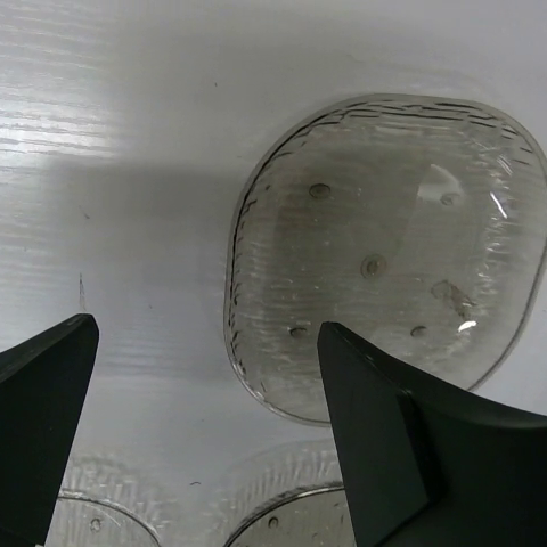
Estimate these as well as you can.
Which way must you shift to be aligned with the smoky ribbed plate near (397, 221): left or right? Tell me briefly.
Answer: It's right for the smoky ribbed plate near (397, 221).
